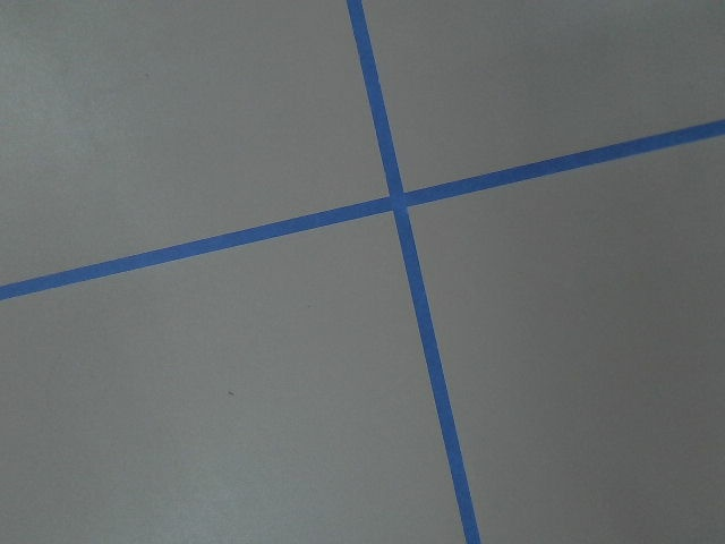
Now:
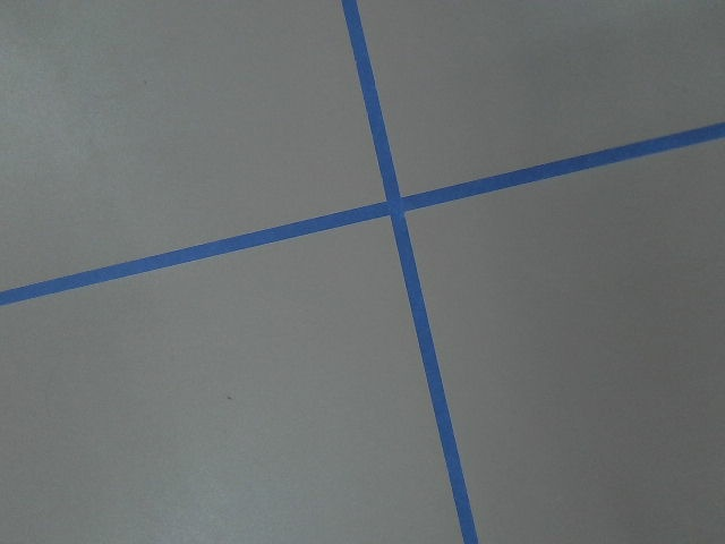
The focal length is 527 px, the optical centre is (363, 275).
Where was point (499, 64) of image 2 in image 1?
[503, 58]
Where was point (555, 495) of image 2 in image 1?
[558, 492]
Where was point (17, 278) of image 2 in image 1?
[18, 272]
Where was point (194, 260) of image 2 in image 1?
[195, 254]
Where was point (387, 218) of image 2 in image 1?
[390, 213]
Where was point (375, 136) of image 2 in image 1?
[378, 131]
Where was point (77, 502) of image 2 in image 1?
[77, 497]
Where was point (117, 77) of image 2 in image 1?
[118, 70]
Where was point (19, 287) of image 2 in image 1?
[20, 281]
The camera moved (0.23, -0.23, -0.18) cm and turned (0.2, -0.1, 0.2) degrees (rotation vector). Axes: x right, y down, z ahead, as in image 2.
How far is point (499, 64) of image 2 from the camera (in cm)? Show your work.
Match in image 1: (503, 58)
Lens distortion: small
With the camera's turn undone = (503, 58) rotated by (-0.2, 0.1, -0.2) degrees = (503, 60)
Parallax in x = 503 - 499 = 4 px, too small to triangulate
Estimated depth ~ 36.2 cm
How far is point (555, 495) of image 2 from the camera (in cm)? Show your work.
Match in image 1: (558, 492)
Lens distortion: small
With the camera's turn undone = (558, 492) rotated by (-0.2, 0.1, -0.2) degrees = (560, 494)
Parallax in x = 560 - 555 = 5 px, too small to triangulate
Estimated depth ~ 37.1 cm
